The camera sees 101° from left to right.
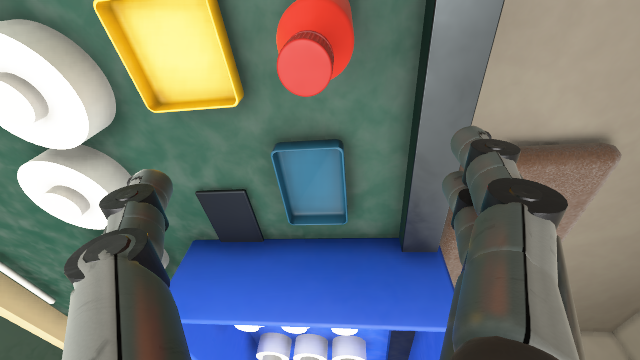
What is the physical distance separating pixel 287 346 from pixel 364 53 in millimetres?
793

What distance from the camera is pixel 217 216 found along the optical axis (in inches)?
18.76

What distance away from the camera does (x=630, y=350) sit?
1.937 metres

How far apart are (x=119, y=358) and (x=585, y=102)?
1.459 meters

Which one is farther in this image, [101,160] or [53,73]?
[101,160]

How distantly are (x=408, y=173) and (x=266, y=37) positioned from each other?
25.3 centimetres

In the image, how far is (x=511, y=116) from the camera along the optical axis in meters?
1.065

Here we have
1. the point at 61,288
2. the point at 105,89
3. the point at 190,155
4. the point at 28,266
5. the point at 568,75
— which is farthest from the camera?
the point at 568,75

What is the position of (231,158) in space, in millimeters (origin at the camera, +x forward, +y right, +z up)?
(406, -136, 33)

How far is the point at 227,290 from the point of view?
1.442ft

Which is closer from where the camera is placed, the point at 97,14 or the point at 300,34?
the point at 300,34

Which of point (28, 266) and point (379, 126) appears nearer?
point (379, 126)

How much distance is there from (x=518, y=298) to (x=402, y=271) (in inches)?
16.61

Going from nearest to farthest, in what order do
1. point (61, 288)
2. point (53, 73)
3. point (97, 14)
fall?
point (97, 14)
point (53, 73)
point (61, 288)

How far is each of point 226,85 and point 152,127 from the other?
0.142 meters

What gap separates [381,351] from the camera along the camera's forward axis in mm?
801

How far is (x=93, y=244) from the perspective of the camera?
0.249 ft

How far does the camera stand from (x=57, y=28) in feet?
1.009

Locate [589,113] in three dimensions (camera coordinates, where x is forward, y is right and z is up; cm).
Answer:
(103.4, 105.2, 26.0)

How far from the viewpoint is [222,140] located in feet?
1.268

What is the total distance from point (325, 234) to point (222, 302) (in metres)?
0.205

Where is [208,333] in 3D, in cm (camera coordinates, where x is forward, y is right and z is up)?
(56.6, -23.8, -32.8)

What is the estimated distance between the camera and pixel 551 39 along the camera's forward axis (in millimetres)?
890
